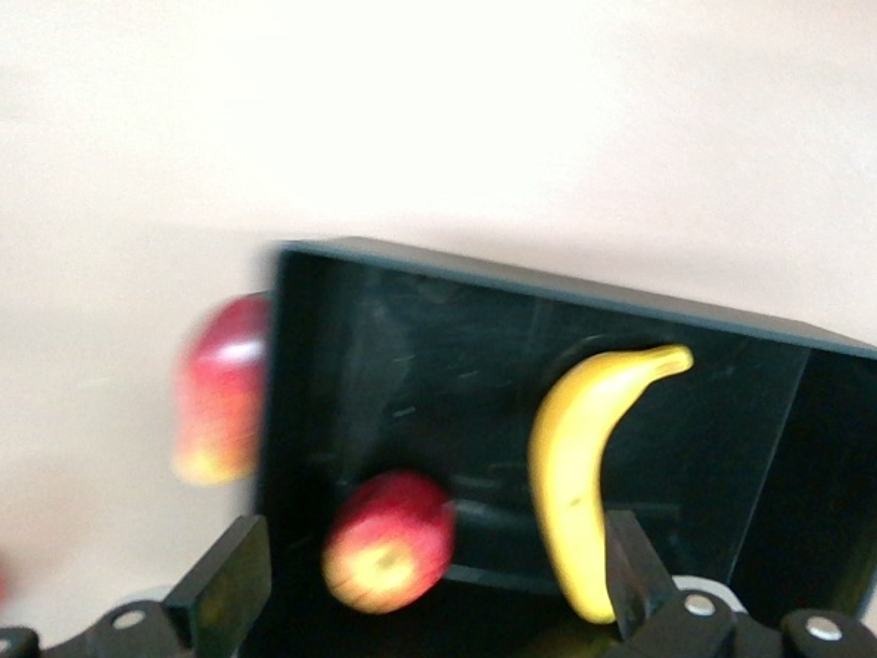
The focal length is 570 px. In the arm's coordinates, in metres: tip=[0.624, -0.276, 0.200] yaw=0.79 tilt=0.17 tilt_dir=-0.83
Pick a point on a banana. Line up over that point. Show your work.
Banana: pixel (578, 415)
Going straight down, the gripper lands at: (462, 325)
Offset right in the picture ≈ 0.068 m
Offset up in the picture ≈ -0.043 m
Picture right, in the arm's axes = (cos(yaw), sin(yaw)) = (cos(0.79), sin(0.79)) = (0.704, 0.710)
Picture up, in the arm's axes = (-sin(yaw), cos(yaw)) = (-0.710, 0.704)
Move = offset right * picture right + offset up * picture up = 0.068 * (0.704, 0.710) + (-0.043) * (-0.710, 0.704) = (0.078, 0.018) m
New position = tip + move = (0.624, -0.276) + (0.078, 0.018) = (0.702, -0.258) m
Distance to move = sqrt(0.078^2 + 0.018^2) = 0.080 m
Lined up to begin with (within 0.02 m)? 0.080 >= 0.02, so no
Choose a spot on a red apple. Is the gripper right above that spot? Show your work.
Red apple: pixel (391, 539)
Going straight down, the gripper lands at: (462, 325)
Offset right in the picture ≈ -0.041 m
Offset up in the picture ≈ -0.105 m
Picture right, in the arm's axes = (cos(yaw), sin(yaw)) = (cos(0.79), sin(0.79)) = (0.704, 0.710)
Picture up, in the arm's axes = (-sin(yaw), cos(yaw)) = (-0.710, 0.704)
Move = offset right * picture right + offset up * picture up = -0.041 * (0.704, 0.710) + (-0.105) * (-0.710, 0.704) = (0.046, -0.103) m
New position = tip + move = (0.624, -0.276) + (0.046, -0.103) = (0.670, -0.379) m
Distance to move = sqrt(0.046^2 + (-0.103)^2) = 0.113 m
Lined up (within 0.02 m)? 0.113 >= 0.02, so no
